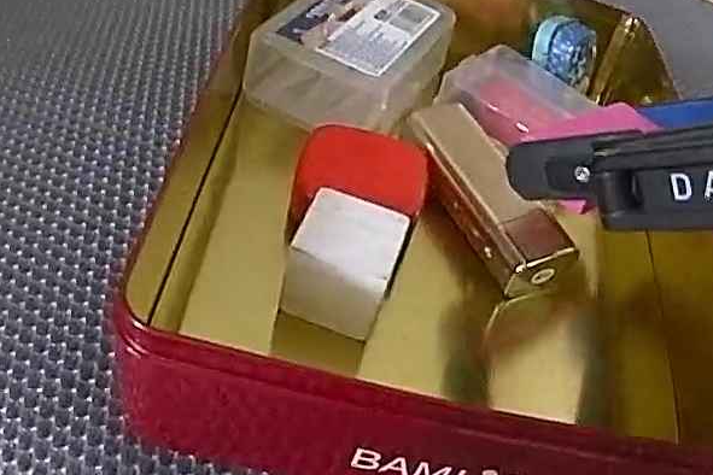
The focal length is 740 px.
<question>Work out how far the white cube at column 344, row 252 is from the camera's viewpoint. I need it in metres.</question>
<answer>In this image, the depth of the white cube at column 344, row 252 is roughly 0.209 m.</answer>
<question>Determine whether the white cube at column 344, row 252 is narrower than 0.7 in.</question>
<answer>no</answer>
